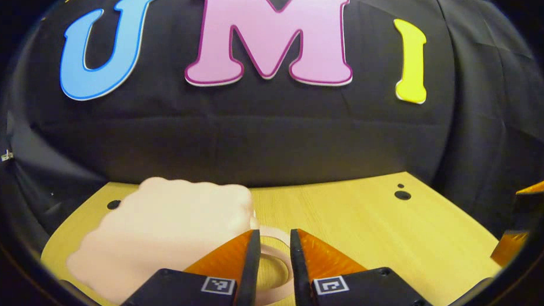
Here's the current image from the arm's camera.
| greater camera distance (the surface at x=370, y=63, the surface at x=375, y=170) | surface at x=375, y=170 |
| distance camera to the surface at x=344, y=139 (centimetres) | 46.4 |
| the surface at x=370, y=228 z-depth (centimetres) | 36.3 |
